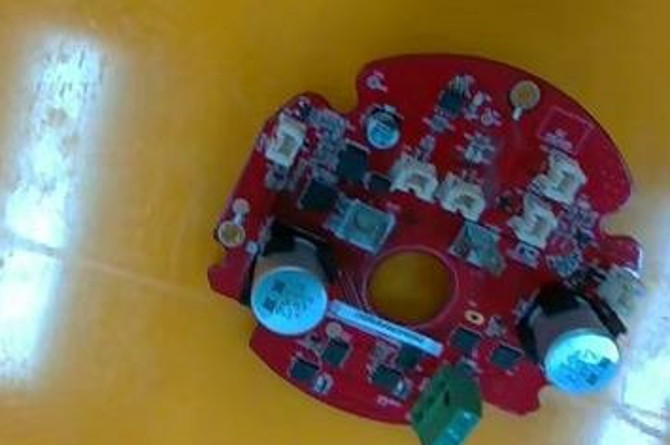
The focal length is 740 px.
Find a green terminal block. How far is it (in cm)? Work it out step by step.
Location: (450, 406)
Opposite edges: (423, 444), (471, 378)
Span in pixels = √((471 - 423)² + (444 - 378)²) = 82 px
Actual span ≈ 1.8 cm
Depth = focal length × actual span / span in pixels = 740 × 1.8 / 82 = 16.2 cm
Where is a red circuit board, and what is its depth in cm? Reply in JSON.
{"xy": [459, 117], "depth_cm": 15.3}
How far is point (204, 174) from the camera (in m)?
0.168
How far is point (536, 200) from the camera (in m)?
0.157
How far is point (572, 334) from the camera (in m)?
0.152
